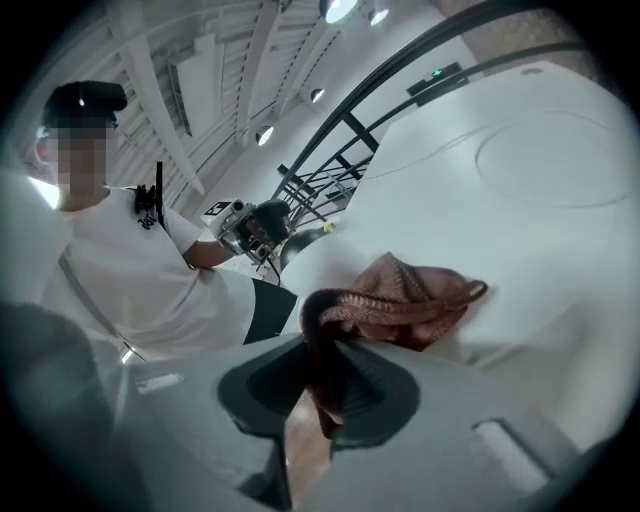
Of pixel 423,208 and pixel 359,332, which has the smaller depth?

Pixel 359,332

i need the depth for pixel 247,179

3.79 m

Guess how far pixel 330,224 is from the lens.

2.00 m

